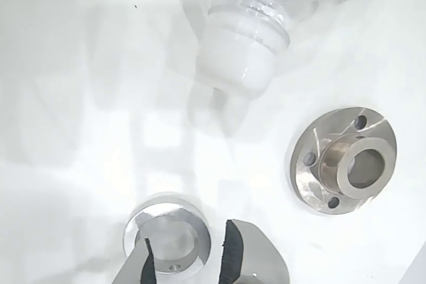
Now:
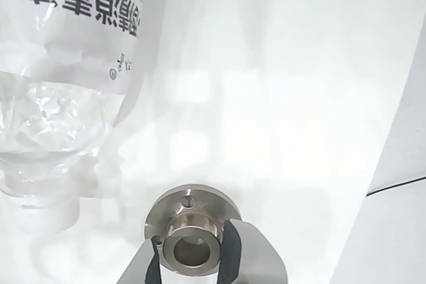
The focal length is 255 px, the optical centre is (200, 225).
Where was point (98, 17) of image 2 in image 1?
out of view
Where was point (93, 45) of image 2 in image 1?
out of view
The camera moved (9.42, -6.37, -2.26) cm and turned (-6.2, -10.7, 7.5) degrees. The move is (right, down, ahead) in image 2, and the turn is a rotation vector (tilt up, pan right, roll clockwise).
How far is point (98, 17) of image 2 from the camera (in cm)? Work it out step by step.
Same point in image 1: out of view, so can't triangulate
Depth ≈ 6.7 cm
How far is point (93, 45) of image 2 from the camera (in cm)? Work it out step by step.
Same point in image 1: out of view, so can't triangulate
Depth ≈ 6.9 cm
